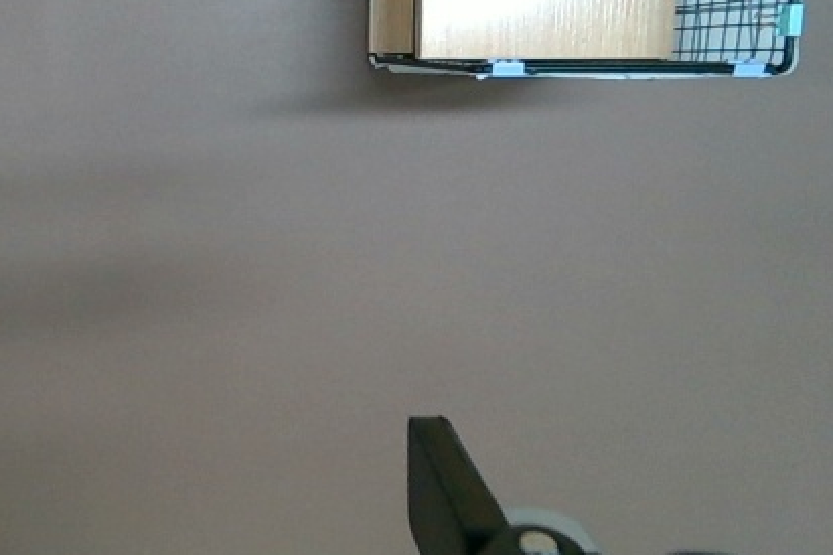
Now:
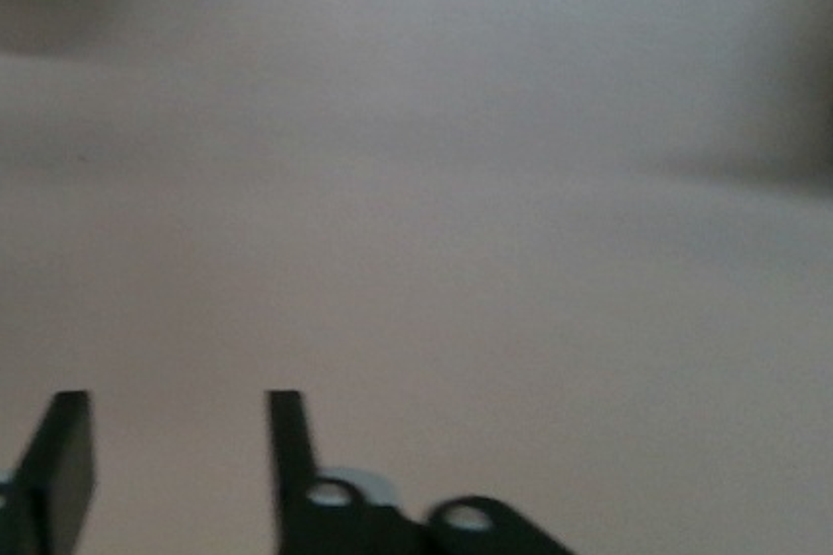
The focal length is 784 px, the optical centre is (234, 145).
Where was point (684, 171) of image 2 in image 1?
[278, 112]
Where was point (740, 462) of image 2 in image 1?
[396, 332]
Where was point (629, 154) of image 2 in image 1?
[235, 108]
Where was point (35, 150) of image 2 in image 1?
out of view
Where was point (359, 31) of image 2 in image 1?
[22, 55]
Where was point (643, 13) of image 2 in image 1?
[213, 6]
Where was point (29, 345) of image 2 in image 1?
out of view
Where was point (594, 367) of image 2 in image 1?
[262, 276]
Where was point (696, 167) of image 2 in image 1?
[285, 108]
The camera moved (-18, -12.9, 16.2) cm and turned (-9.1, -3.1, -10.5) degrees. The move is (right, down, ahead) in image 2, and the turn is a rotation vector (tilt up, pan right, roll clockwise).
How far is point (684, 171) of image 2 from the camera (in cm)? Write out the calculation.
Same point in image 1: (278, 112)
Lens distortion: small
Without the rotation = (278, 112) rotated by (9.1, 3.1, 10.5) degrees = (339, -2)
Disparity in x = 339 − 684 = -345 px
Pixels from centre = 339 − 234 = 105 px
Depth = (focal length × move right − pixels from centre × move ahead) ÷ disparity = (784 × (-18) − 105 × 16.2) ÷ (-345) = (-14112 − 1701) ÷ (-345) = -15813 ÷ (-345) = 45.8 cm
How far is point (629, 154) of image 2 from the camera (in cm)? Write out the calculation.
Same point in image 1: (235, 108)
Lens distortion: small
Without the rotation = (235, 108) rotated by (9.1, 3.1, 10.5) degrees = (296, -14)
Disparity in x = 296 − 629 = -333 px
Pixels from centre = 296 − 234 = 62 px
Depth = (focal length × move right − pixels from centre × move ahead) ÷ disparity = (784 × (-18) − 62 × 16.2) ÷ (-333) = (-14112 − 1004.4) ÷ (-333) = -15116.4 ÷ (-333) = 45.4 cm
